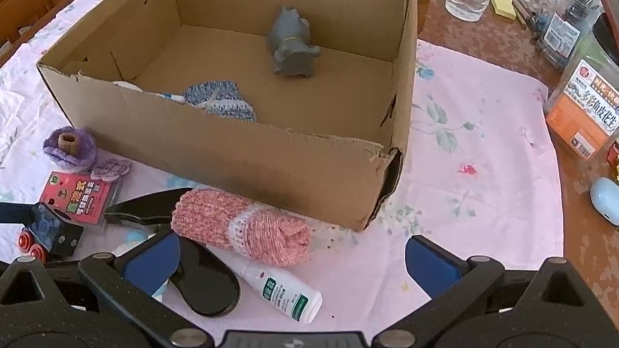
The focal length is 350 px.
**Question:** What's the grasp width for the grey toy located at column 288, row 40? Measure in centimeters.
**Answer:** 4.6 cm, roughly.

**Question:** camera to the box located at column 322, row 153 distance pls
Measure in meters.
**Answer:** Close to 0.191 m.

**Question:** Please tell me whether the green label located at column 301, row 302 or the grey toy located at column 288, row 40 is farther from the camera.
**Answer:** the grey toy

